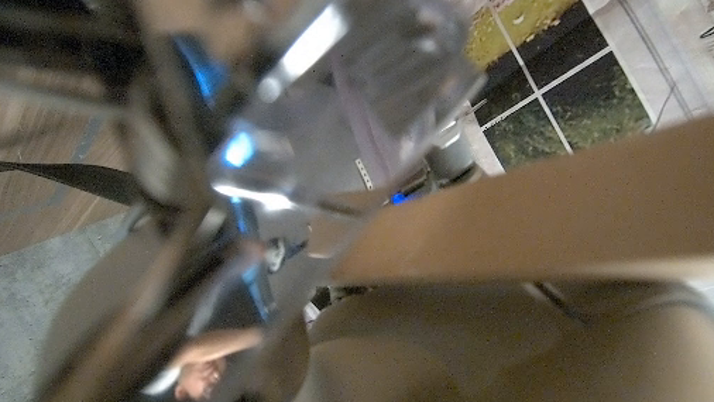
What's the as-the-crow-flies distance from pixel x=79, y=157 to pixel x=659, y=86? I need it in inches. Somewhere around 29.2 in.
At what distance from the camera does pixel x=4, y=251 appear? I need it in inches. Close to 25.7 in.
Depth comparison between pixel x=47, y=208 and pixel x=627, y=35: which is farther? Probably pixel x=47, y=208.
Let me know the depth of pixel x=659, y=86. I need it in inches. I'd estimate 12.0 in.
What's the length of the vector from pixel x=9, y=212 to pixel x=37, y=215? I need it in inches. Best guess: 2.7 in.
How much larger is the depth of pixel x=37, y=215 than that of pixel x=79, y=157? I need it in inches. Something like 3.9 in.
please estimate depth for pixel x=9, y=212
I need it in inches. Maybe 20.4 in.
